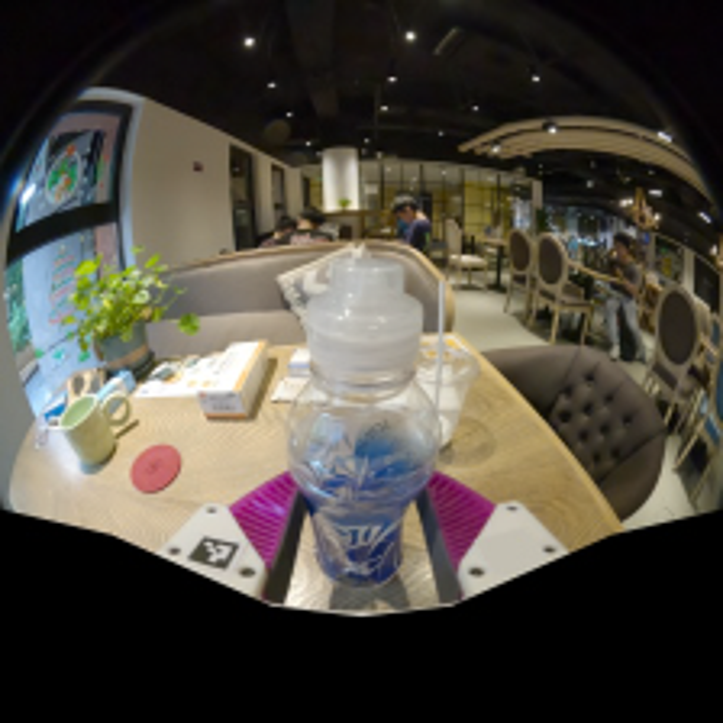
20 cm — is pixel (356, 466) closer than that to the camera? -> Yes.
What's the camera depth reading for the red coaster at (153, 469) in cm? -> 28 cm.
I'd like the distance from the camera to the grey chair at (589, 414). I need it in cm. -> 57 cm.
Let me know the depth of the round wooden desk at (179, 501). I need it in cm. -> 24 cm.
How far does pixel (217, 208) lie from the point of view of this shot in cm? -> 252 cm.
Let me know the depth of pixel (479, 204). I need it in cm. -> 536 cm.
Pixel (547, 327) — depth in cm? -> 266 cm.
